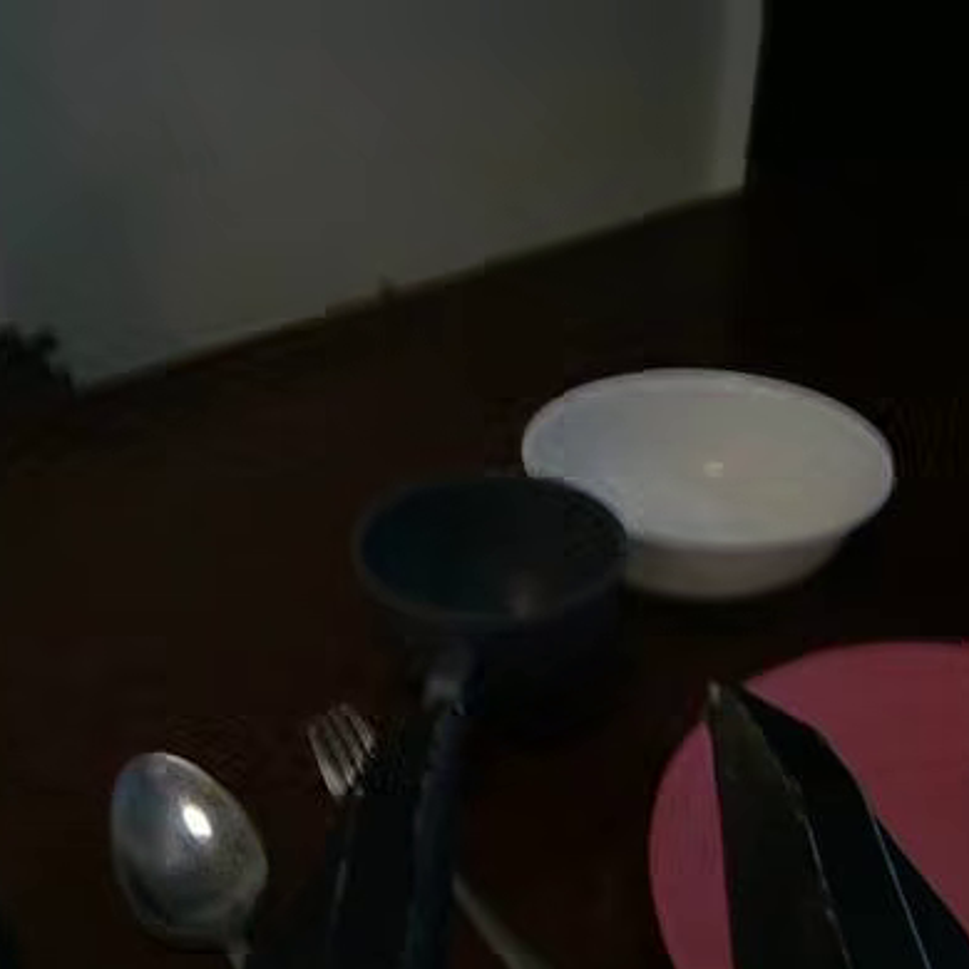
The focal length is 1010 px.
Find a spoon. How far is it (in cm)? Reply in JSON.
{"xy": [182, 843], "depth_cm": 32.7}
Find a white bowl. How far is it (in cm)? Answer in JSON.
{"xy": [736, 478], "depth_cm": 47.6}
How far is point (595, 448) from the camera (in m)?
0.480
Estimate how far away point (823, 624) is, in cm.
42.3
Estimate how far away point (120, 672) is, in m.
0.407
